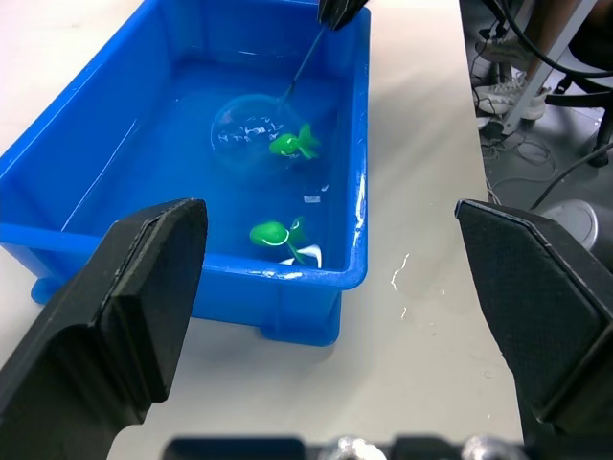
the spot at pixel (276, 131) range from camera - 27.9cm
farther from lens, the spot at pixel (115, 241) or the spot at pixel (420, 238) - the spot at pixel (420, 238)
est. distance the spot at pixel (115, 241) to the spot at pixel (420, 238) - 22.2cm
